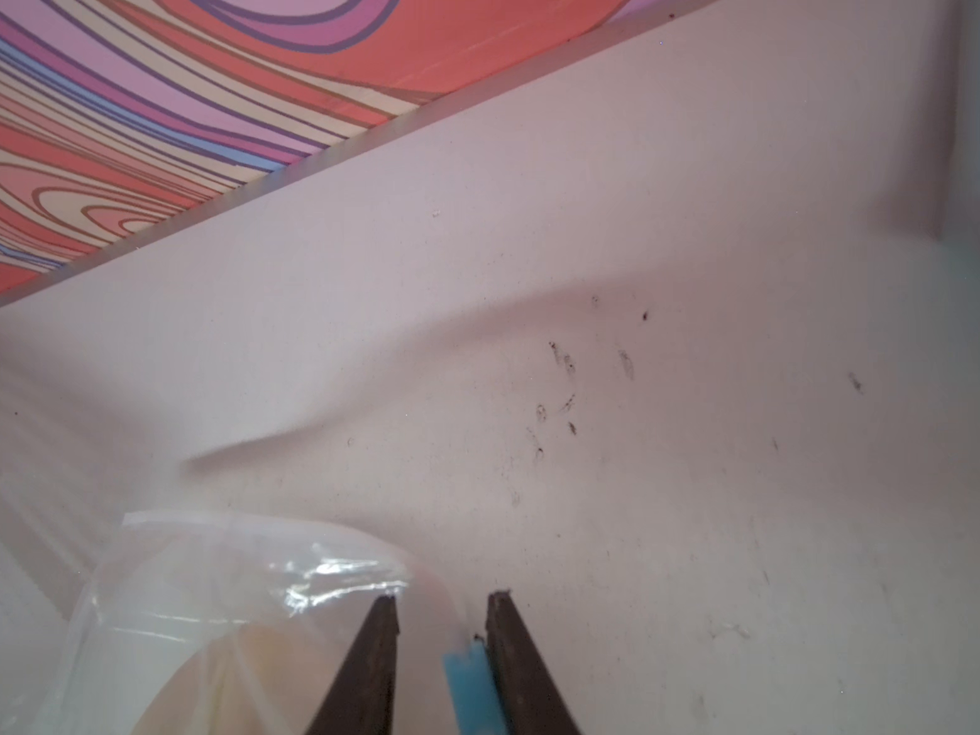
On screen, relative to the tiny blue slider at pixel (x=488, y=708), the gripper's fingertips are higher.
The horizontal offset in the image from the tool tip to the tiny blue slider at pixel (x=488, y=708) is 10mm to the right.
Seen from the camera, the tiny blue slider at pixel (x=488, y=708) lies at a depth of 80mm.
